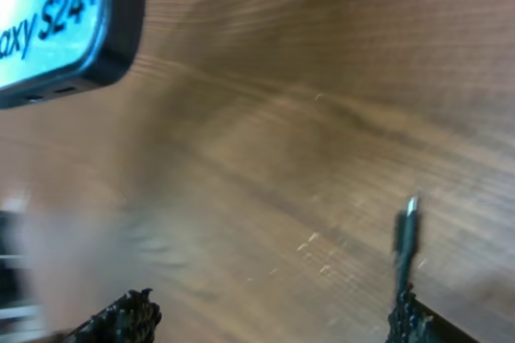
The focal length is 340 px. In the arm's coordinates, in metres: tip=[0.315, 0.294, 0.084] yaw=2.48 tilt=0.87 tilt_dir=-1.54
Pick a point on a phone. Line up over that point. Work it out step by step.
Phone: at (55, 46)
Going straight down, the gripper lands at: (390, 288)
Offset right in the image ≈ -0.008 m
Offset up in the image ≈ 0.054 m
Image right, in the arm's axes = (cos(yaw), sin(yaw)) = (cos(2.48), sin(2.48)) = (-0.789, 0.614)
Image up, in the arm's axes = (-sin(yaw), cos(yaw)) = (-0.614, -0.789)
Move = offset right × image right + offset up × image up = -0.008 × (-0.789, 0.614) + 0.054 × (-0.614, -0.789) = (-0.027, -0.048) m
New position = tip + move = (0.315, 0.294) + (-0.027, -0.048) = (0.288, 0.246) m
Length of the move = √((-0.027)² + (-0.048)²) = 0.055 m
Lined up before the move (within 0.02 m)? 0.055 ≥ 0.02, so no
